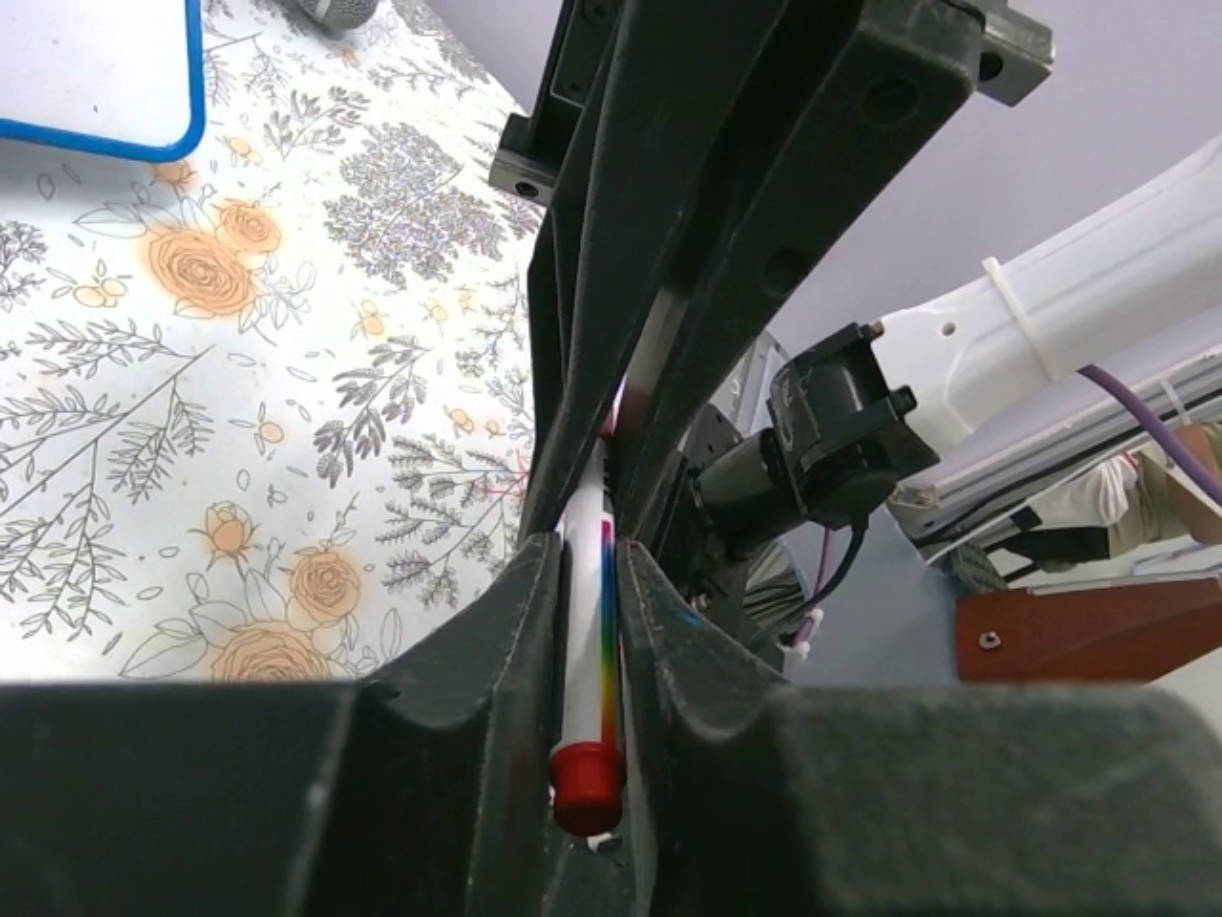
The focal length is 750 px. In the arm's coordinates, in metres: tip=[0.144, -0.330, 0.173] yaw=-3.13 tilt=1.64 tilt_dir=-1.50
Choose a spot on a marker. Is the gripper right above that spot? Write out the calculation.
Marker: at (587, 759)
Where the gripper would land: (589, 556)
Error right in the image ≈ -0.015 m
Error up in the image ≈ -0.051 m
Image right, in the arm's axes = (cos(yaw), sin(yaw)) = (cos(-3.13), sin(-3.13)) = (-1.000, -0.012)
Image up, in the arm's axes = (-sin(yaw), cos(yaw)) = (0.012, -1.000)
Move = error right · image right + error up · image up = -0.015 · (-1.000, -0.012) + (-0.051) · (0.012, -1.000) = (0.014, 0.051) m
New position = tip + move = (0.144, -0.330) + (0.014, 0.051) = (0.158, -0.279) m
Distance to move = √(0.014² + 0.051²) = 0.053 m
Lined up (within 0.02 m)? 0.053 ≥ 0.02, so no
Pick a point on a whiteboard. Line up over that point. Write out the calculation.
Whiteboard: at (100, 77)
Where the gripper would land: (589, 556)
Error right in the image ≈ -0.151 m
Error up in the image ≈ 0.193 m
Image right, in the arm's axes = (cos(yaw), sin(yaw)) = (cos(-3.13), sin(-3.13)) = (-1.000, -0.012)
Image up, in the arm's axes = (-sin(yaw), cos(yaw)) = (0.012, -1.000)
Move = error right · image right + error up · image up = -0.151 · (-1.000, -0.012) + 0.193 · (0.012, -1.000) = (0.153, -0.191) m
New position = tip + move = (0.144, -0.330) + (0.153, -0.191) = (0.297, -0.521) m
Distance to move = √(0.153² + (-0.191)²) = 0.245 m
Lined up already (within 0.02 m)? 0.245 ≥ 0.02, so no
